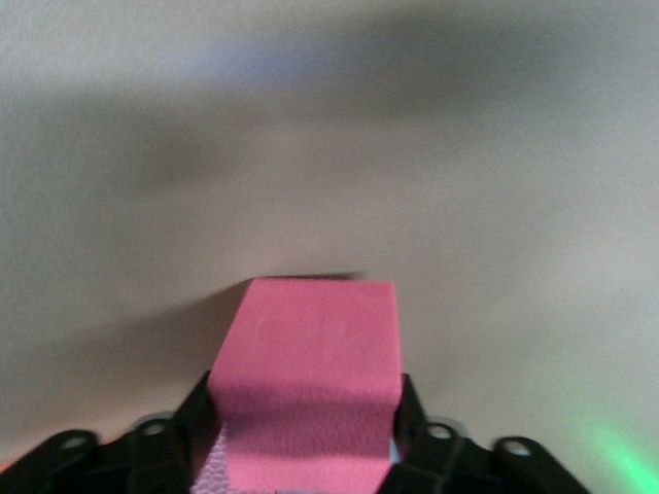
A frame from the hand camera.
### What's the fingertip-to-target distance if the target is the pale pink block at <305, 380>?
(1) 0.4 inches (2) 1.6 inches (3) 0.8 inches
(2)

